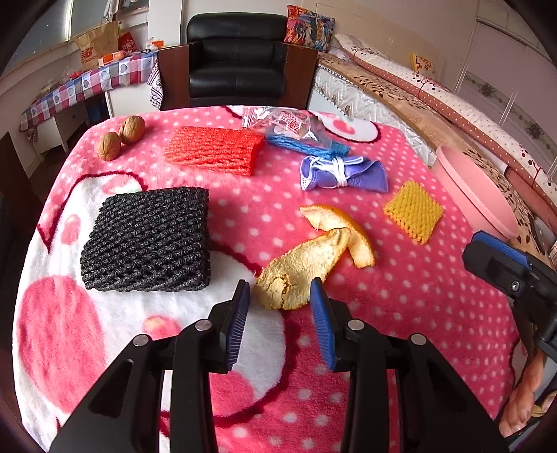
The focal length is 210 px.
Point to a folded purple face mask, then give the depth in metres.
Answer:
[343, 173], 0.189 metres

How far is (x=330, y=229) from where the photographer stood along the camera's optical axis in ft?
0.484

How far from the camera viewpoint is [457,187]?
0.226 metres

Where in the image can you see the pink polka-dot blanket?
(400, 314)

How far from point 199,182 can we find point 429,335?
23.2 centimetres

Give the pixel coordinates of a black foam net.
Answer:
(150, 240)

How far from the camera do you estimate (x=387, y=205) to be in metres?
0.190

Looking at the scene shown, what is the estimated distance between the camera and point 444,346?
0.113 metres

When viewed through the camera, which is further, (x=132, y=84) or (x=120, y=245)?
(x=132, y=84)

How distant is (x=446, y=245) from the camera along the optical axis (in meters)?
0.181

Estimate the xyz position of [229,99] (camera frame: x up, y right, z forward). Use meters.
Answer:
(0.763, -0.294, 1.072)

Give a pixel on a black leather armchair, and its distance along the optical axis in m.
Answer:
(237, 59), 1.157 m

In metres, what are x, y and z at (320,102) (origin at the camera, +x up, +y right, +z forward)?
(0.747, 0.242, 1.088)

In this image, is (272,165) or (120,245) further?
(272,165)

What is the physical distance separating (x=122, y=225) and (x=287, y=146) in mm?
169

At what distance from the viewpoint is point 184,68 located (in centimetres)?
84.6

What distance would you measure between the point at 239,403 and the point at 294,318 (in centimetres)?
6.1

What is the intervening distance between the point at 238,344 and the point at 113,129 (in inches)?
12.02

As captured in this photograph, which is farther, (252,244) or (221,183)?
(221,183)

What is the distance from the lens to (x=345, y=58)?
3.559 ft

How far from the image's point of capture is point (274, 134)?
0.196 meters

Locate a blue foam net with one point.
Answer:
[306,146]

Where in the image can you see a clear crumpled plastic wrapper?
(282, 122)
